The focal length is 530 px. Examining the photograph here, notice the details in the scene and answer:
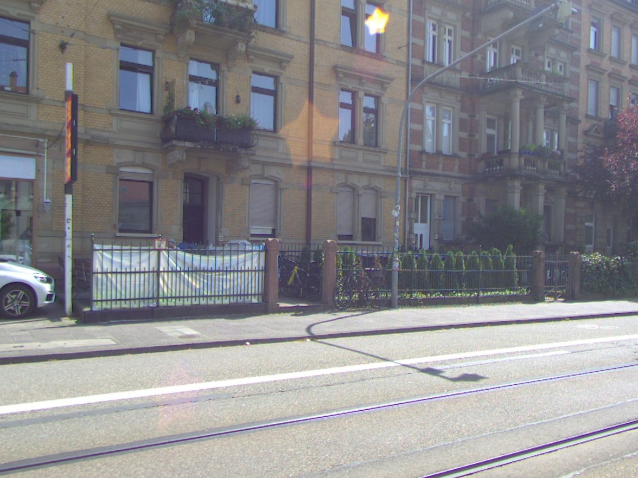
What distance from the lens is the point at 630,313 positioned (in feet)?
49.4

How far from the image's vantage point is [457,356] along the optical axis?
25.3ft

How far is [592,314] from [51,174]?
50.1 feet

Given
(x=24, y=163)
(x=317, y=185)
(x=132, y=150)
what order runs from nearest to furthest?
(x=24, y=163), (x=132, y=150), (x=317, y=185)

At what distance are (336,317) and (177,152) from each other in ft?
25.8

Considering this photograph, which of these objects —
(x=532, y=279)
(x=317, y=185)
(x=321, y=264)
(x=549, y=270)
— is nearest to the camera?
(x=321, y=264)

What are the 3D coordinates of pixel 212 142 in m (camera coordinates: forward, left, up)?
(16.66, 3.37, 2.94)

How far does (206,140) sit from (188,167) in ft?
4.63

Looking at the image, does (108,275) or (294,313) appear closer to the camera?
(108,275)

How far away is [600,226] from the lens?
32.1m

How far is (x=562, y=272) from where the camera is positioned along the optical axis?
63.3 feet

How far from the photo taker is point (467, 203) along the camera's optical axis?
82.8 feet

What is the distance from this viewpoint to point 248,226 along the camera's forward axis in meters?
19.0

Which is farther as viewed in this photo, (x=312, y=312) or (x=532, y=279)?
(x=532, y=279)

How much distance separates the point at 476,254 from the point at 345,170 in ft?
20.1

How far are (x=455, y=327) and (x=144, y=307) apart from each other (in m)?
6.35

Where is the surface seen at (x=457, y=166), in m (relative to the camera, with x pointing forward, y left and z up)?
(25.00, -6.19, 3.13)

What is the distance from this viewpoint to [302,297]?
1313 cm

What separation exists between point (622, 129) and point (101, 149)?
21.9 meters

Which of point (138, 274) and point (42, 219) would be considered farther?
point (42, 219)

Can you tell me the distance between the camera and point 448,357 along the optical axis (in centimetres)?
768

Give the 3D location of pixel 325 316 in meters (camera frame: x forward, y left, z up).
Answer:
(11.19, -0.12, -1.56)

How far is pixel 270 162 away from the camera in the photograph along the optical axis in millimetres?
19206
